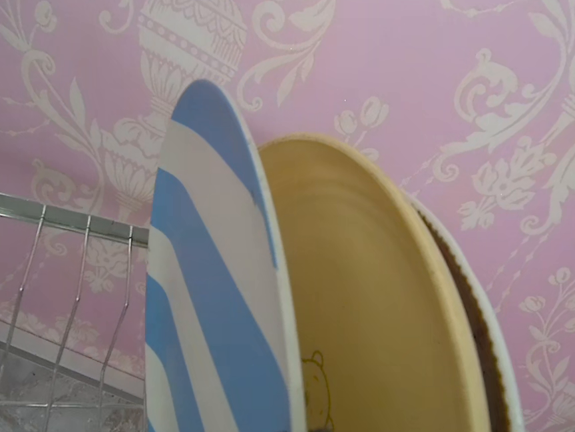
Input: Tell me the distance between the camera and point (566, 194). Use a full sentence.
Output: From the viewpoint of this photo, point (566, 194) is 38.3 centimeters away.
Input: Is point (90, 367) less than 37 centimeters out from the lens?
Output: Nope.
Input: Find the distance between point (167, 75) and the camera. Use a full sentence.
Output: As far as I can tell, point (167, 75) is 36.1 centimeters from the camera.
Input: Quick one: depth of point (535, 101)? Use a full sentence.
Output: Measured from the camera, point (535, 101) is 34.3 centimeters away.
Input: Please tell me the depth of point (144, 27) as seen from the camera. Use a full sentence.
Output: Point (144, 27) sits 34.1 centimeters from the camera.
Input: how much further is point (62, 397) than point (167, 13) from the cam
Use a full sentence.
Output: The front-to-back separation from point (167, 13) back to point (62, 397) is 17.1 centimeters.
